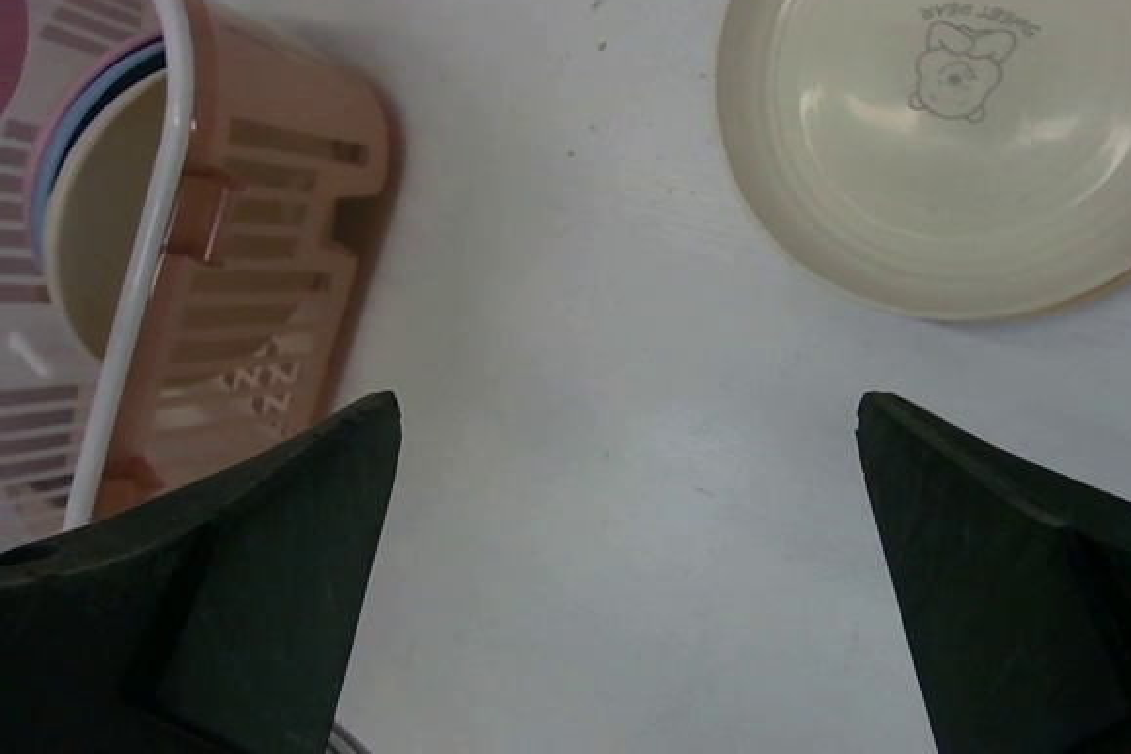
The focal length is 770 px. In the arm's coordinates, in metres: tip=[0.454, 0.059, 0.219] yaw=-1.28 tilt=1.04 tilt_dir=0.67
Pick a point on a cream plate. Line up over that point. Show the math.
Cream plate: pixel (997, 51)
Spot straight below the gripper: (904, 380)
Offset right in the picture ≈ 0.051 m
Offset up in the picture ≈ 0.121 m
Picture right, in the arm's axes = (cos(yaw), sin(yaw)) = (cos(-1.28), sin(-1.28)) = (0.287, -0.958)
Picture up, in the arm's axes = (-sin(yaw), cos(yaw)) = (0.958, 0.287)
Move = offset right × picture right + offset up × picture up = 0.051 × (0.287, -0.958) + 0.121 × (0.958, 0.287) = (0.131, -0.014) m
Target = tip + move = (0.454, 0.059) + (0.131, -0.014) = (0.585, 0.045) m
Length of the move = √(0.131² + (-0.014)²) = 0.132 m
Lined up before moving (within 0.02 m)? 0.132 ≥ 0.02, so no
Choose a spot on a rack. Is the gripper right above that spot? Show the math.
Rack: pixel (254, 208)
Spot straight below the gripper: (904, 380)
Offset right in the picture ≈ -0.320 m
Offset up in the picture ≈ 0.096 m
Picture right, in the arm's axes = (cos(yaw), sin(yaw)) = (cos(-1.28), sin(-1.28)) = (0.287, -0.958)
Picture up, in the arm's axes = (-sin(yaw), cos(yaw)) = (0.958, 0.287)
Move = offset right × picture right + offset up × picture up = -0.320 × (0.287, -0.958) + 0.096 × (0.958, 0.287) = (0.000, 0.334) m
Target = tip + move = (0.454, 0.059) + (0.000, 0.334) = (0.454, 0.393) m
Length of the move = √(0.000² + 0.334²) = 0.334 m
Lined up (within 0.02 m)? 0.334 ≥ 0.02, so no
